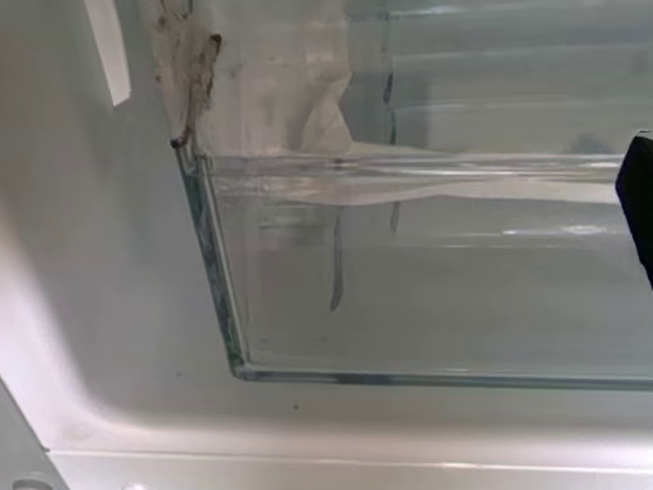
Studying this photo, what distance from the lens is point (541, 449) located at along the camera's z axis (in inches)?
8.56

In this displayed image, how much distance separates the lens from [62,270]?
0.599ft

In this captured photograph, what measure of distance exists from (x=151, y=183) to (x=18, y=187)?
26 millimetres

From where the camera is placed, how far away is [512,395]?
0.214 meters

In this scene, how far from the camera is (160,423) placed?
0.742ft

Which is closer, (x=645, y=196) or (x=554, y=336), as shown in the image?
(x=645, y=196)

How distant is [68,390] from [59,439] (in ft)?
0.072

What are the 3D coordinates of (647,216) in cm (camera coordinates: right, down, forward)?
(4.4, -0.4, 12.0)

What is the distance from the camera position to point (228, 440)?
0.229 m

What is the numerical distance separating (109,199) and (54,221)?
13 mm

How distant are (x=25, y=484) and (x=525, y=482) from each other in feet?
0.459

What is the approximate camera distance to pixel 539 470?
22.4cm

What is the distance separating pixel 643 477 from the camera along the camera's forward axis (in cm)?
22.5

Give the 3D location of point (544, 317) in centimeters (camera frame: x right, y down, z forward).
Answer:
(5.1, 1.7, 20.8)

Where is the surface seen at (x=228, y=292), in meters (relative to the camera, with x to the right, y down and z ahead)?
(-0.024, 0.011, 0.197)

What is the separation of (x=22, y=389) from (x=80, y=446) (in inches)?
1.11

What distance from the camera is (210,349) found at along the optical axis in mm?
210

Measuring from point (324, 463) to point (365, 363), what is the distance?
0.035 metres

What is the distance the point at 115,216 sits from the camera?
174 millimetres

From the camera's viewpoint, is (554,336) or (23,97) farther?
(554,336)
